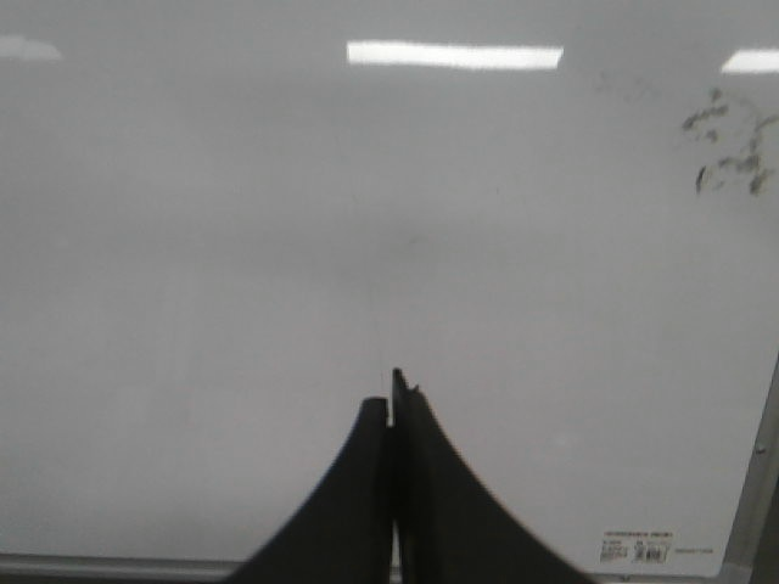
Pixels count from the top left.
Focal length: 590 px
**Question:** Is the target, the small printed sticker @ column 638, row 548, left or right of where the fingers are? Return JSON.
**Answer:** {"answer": "right"}

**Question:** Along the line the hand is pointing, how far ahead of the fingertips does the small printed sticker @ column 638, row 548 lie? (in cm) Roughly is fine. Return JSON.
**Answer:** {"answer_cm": 21}

